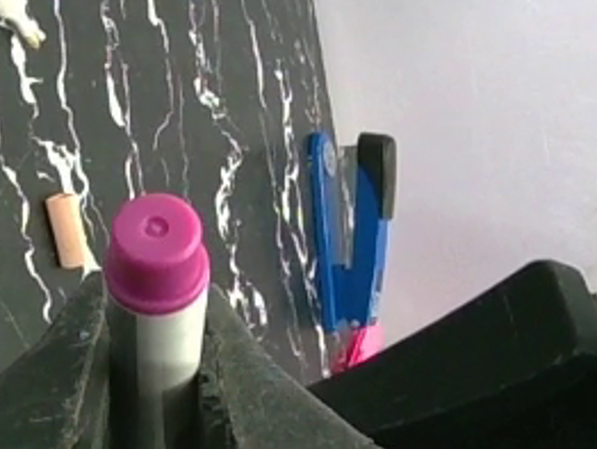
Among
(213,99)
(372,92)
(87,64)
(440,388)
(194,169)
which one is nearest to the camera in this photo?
(440,388)

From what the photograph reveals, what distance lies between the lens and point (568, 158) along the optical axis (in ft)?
2.443

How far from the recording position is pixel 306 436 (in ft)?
0.275

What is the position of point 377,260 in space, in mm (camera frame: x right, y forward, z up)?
(56, 678, -26)

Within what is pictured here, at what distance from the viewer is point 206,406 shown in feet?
0.301

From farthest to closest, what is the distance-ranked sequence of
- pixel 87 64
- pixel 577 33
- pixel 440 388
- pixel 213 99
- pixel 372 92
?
pixel 372 92
pixel 577 33
pixel 213 99
pixel 87 64
pixel 440 388

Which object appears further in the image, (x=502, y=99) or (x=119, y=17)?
(x=502, y=99)

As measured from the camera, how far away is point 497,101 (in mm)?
751

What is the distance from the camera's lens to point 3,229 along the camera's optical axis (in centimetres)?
33.6

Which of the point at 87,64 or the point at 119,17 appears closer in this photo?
the point at 87,64

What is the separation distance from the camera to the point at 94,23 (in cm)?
41.2

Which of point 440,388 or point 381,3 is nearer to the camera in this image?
point 440,388

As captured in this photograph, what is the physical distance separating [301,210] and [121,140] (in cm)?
25.2

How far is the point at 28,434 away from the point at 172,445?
1.79 inches

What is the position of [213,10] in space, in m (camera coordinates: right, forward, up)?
(-0.053, 0.543, 0.132)

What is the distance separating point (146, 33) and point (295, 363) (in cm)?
26.2

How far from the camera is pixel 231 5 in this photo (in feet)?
1.875

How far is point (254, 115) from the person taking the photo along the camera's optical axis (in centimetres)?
59.0

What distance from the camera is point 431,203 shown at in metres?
0.786

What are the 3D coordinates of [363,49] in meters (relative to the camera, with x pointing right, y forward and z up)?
(0.053, 0.772, 0.150)

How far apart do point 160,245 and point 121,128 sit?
347 millimetres

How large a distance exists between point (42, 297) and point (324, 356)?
1.148 ft

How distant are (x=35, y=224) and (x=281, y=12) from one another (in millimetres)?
352
